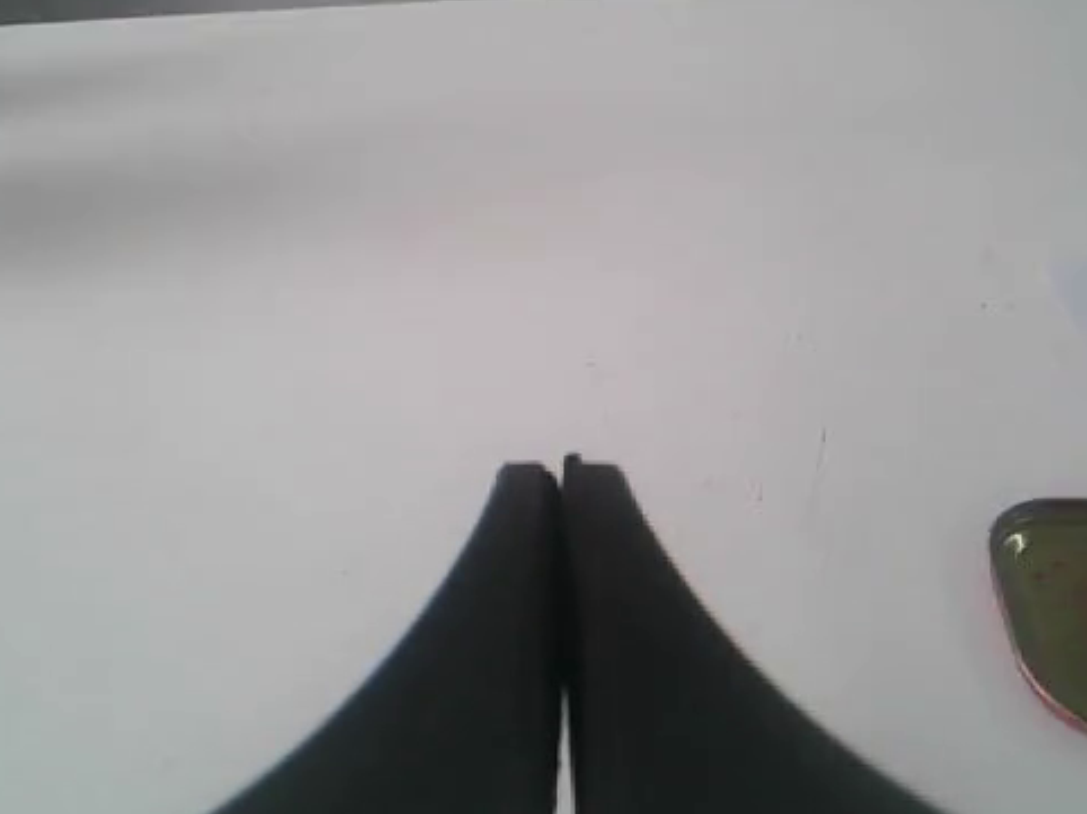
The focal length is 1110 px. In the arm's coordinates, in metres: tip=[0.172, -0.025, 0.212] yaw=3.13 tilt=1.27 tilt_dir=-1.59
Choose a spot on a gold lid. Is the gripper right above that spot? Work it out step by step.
Gold lid: pixel (1085, 605)
Spot straight below the gripper: below the picture
Offset right in the picture ≈ 0.171 m
Offset up in the picture ≈ 0.136 m
Picture right, in the arm's axes = (cos(yaw), sin(yaw)) = (cos(3.13), sin(3.13)) = (-1.000, 0.012)
Picture up, in the arm's axes = (-sin(yaw), cos(yaw)) = (-0.012, -1.000)
Move = offset right × picture right + offset up × picture up = 0.171 × (-1.000, 0.012) + 0.136 × (-0.012, -1.000) = (-0.173, -0.134) m
New position = tip + move = (0.172, -0.025) + (-0.173, -0.134) = (-0.001, -0.159) m
Distance to move = √((-0.173)² + (-0.134)²) = 0.219 m
Lined up (within 0.02 m)? 0.219 ≥ 0.02, so no
